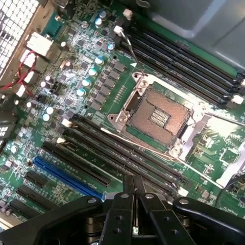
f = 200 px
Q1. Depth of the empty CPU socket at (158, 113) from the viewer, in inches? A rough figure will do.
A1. 9

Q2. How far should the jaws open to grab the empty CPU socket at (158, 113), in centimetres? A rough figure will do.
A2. 6

